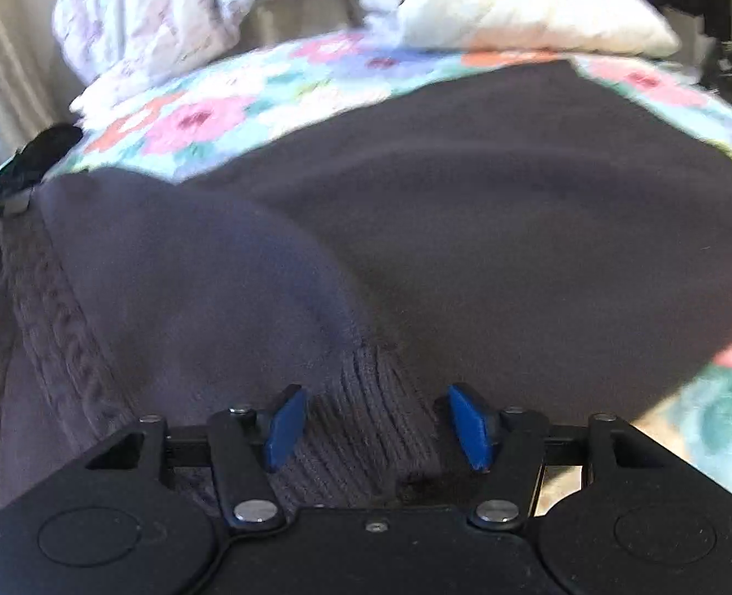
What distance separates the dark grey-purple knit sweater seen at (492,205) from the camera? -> The distance from the camera to the dark grey-purple knit sweater seen at (492,205) comes out to 23.1 cm.
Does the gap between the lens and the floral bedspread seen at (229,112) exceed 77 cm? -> No.
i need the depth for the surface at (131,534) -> The image puts the surface at (131,534) at a depth of 4.6 cm.
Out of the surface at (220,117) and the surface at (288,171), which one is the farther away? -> Comparing the surface at (288,171) and the surface at (220,117), the more distant object is the surface at (220,117).
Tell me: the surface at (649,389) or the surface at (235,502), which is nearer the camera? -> Comparing how far the surface at (649,389) and the surface at (235,502) are from the camera, the nearer is the surface at (235,502).
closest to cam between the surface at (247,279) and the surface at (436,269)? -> Of the surface at (247,279) and the surface at (436,269), the camera is closer to the surface at (247,279).
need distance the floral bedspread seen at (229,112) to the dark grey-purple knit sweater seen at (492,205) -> The Euclidean distance from the floral bedspread seen at (229,112) to the dark grey-purple knit sweater seen at (492,205) measures 35.9 cm.
